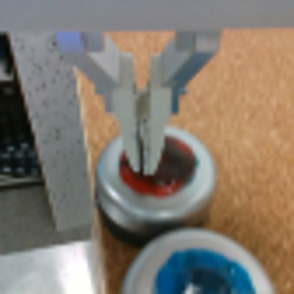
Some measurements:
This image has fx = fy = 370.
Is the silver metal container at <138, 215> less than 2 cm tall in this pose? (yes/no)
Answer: No.
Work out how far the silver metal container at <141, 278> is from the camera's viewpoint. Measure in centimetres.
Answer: 15.7 cm.
